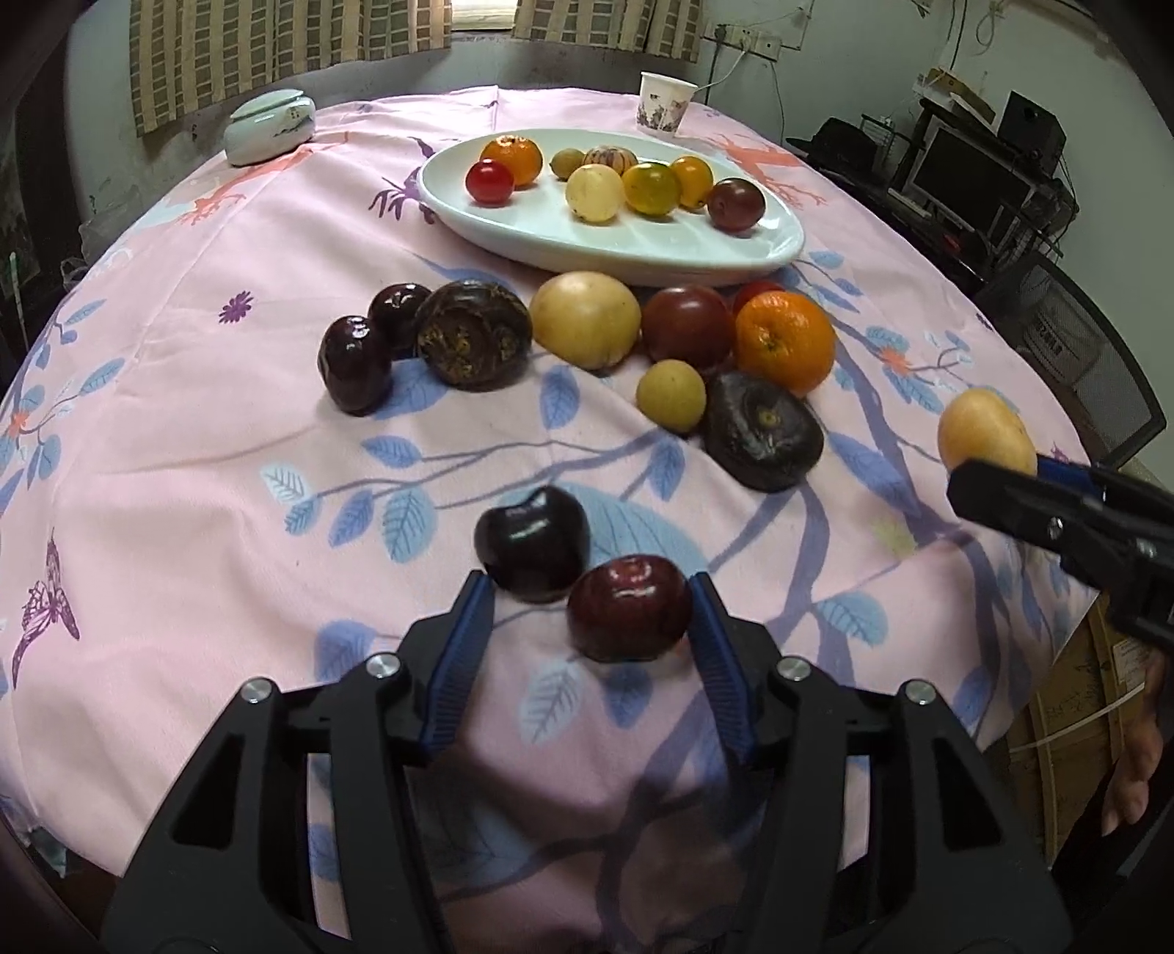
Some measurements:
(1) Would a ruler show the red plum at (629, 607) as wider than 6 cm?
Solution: no
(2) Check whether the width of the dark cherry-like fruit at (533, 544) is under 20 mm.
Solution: no
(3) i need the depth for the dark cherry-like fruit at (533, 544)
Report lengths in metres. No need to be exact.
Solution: 0.11 m
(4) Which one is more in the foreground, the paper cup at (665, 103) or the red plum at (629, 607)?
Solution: the red plum
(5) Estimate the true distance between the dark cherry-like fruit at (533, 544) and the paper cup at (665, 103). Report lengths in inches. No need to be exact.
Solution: 22 in
